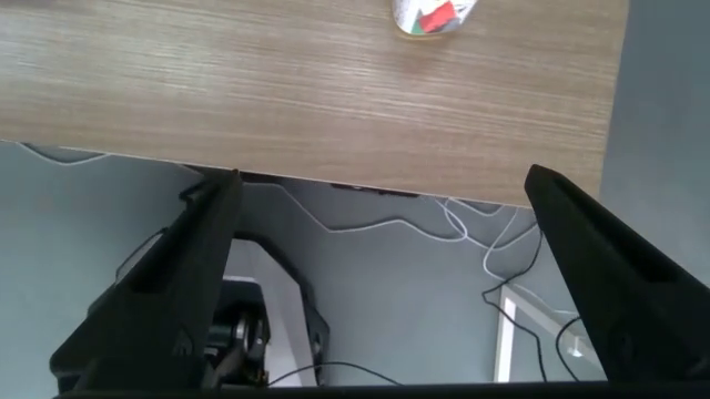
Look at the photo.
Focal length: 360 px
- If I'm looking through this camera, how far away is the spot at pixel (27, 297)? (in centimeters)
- It's 99.4cm away.
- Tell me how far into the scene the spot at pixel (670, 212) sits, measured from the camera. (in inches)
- The depth is 41.9in.
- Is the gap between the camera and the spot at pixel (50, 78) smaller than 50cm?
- Yes.
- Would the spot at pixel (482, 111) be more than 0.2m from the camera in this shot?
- Yes.
